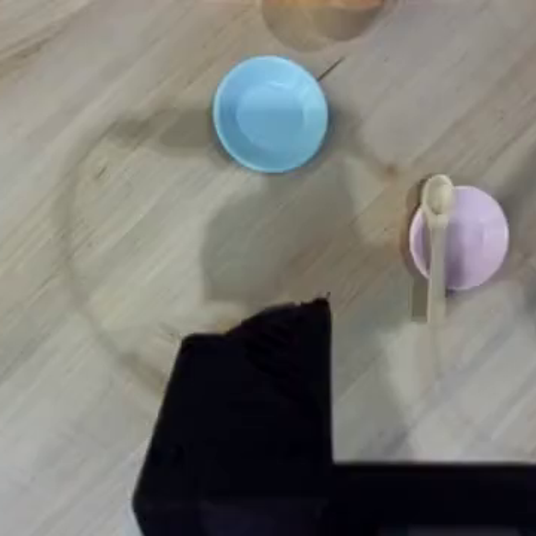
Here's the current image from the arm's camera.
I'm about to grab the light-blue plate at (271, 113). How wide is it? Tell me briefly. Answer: Probably around 7.9 cm.
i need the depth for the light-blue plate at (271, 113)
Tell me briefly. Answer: About 38.5 cm.
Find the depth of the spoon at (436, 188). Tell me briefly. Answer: The depth is 40.3 cm.
